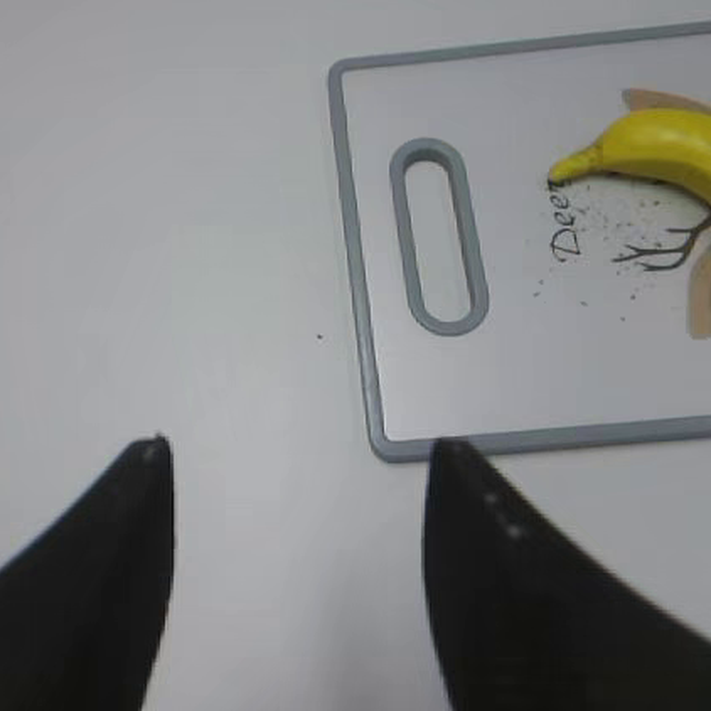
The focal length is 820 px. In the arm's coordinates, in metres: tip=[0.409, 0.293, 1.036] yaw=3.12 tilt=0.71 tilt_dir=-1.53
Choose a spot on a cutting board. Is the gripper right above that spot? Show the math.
Cutting board: at (533, 315)
Going straight down, the gripper lands at: (319, 562)
Gap right in the image: about 0.104 m
Gap up in the image: about 0.114 m
Image right, in the arm's axes = (cos(yaw), sin(yaw)) = (cos(3.12), sin(3.12)) = (-1.000, 0.022)
Image up, in the arm's axes = (-sin(yaw), cos(yaw)) = (-0.022, -1.000)
Move = gap right * image right + gap up * image up = 0.104 * (-1.000, 0.022) + 0.114 * (-0.022, -1.000) = (-0.107, -0.112) m
Target = tip + move = (0.409, 0.293) + (-0.107, -0.112) = (0.302, 0.181) m
Distance to move = sqrt((-0.107)^2 + (-0.112)^2) = 0.155 m
Lined up (within 0.02 m)? 0.155 >= 0.02, so no
